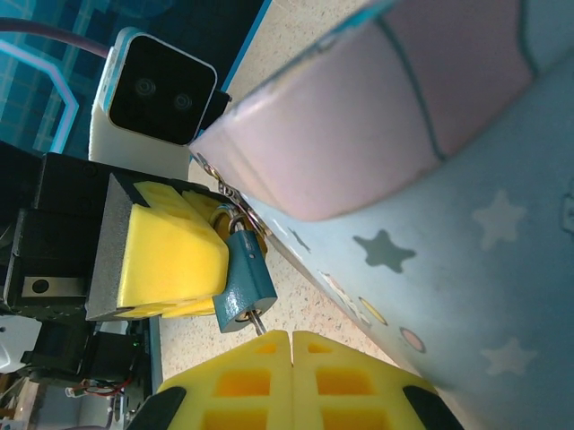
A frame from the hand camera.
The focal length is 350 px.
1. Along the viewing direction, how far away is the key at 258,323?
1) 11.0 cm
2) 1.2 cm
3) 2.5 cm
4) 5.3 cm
1
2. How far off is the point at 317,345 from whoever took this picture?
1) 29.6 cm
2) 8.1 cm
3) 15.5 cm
2
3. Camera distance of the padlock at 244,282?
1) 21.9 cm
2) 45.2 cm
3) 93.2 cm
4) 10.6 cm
4
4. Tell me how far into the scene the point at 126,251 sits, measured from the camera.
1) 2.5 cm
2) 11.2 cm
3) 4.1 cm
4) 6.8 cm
2
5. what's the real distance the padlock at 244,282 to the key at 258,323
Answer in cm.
1.4 cm
